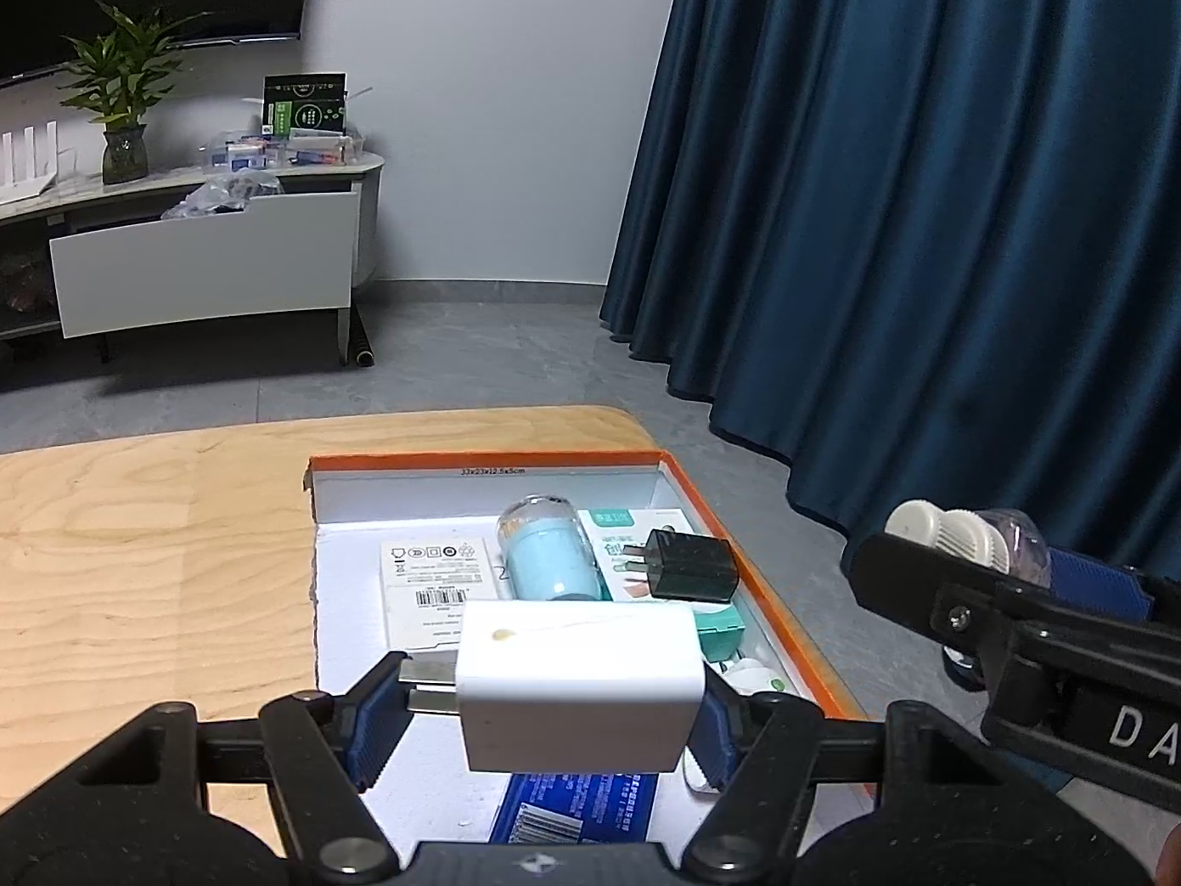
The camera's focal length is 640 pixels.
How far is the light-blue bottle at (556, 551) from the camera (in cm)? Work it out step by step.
True span ≈ 3.9 cm
Edges: (505, 568), (587, 541)
Span in pixels = √((587 - 505)² + (568 - 541)²) = 86 px
Distance = focal length × true span / span in pixels = 640 × 3.9 / 86 = 29.0 cm
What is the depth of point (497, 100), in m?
1.092
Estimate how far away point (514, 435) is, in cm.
42.0
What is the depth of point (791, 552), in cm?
98.3
